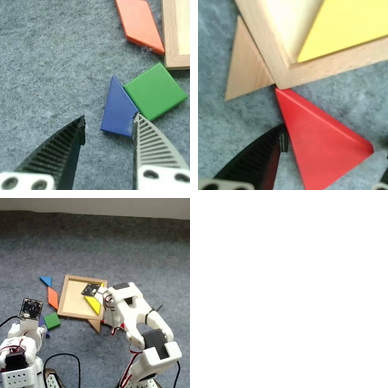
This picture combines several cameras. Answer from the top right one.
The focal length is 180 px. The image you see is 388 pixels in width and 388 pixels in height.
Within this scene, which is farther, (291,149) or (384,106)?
(291,149)

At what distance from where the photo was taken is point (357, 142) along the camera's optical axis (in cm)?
10.0

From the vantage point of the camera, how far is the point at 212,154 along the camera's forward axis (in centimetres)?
14.4

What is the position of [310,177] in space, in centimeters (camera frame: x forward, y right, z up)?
(12.4, 1.2, -5.8)

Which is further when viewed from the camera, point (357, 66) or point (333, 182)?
point (333, 182)

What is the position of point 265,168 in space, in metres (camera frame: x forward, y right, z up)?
(0.086, -0.013, -0.035)

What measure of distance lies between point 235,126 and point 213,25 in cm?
6.5

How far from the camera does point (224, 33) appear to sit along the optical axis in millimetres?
91

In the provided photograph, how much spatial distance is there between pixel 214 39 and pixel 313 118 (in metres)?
0.066

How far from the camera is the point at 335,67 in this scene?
81mm

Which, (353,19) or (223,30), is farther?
(223,30)

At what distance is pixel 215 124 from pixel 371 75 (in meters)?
0.105

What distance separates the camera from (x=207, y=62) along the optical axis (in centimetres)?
10.2

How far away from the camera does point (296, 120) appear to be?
0.099 m

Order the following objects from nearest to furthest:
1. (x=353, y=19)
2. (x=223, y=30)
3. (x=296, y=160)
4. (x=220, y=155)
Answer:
1. (x=353, y=19)
2. (x=223, y=30)
3. (x=296, y=160)
4. (x=220, y=155)

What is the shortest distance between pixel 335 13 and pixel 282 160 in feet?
0.344

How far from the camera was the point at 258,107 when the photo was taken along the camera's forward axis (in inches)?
4.40

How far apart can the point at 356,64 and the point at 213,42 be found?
72mm

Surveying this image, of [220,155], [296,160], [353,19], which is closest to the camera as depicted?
[353,19]

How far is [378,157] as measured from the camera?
0.114 meters

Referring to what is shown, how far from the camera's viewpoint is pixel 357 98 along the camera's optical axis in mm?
96

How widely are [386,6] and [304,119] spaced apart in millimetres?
64

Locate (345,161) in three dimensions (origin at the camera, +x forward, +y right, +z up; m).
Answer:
(0.109, 0.032, -0.041)
